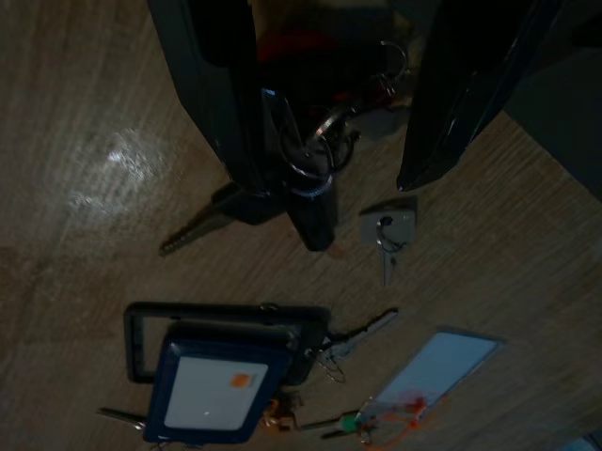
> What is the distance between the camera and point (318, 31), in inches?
approximately 4.6 inches
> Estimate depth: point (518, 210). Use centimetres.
approximately 18.3 centimetres
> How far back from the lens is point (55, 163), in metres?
approximately 0.131 metres
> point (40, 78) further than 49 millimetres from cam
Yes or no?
yes
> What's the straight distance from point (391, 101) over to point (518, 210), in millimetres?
approximately 102 millimetres
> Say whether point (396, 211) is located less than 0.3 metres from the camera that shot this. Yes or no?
yes
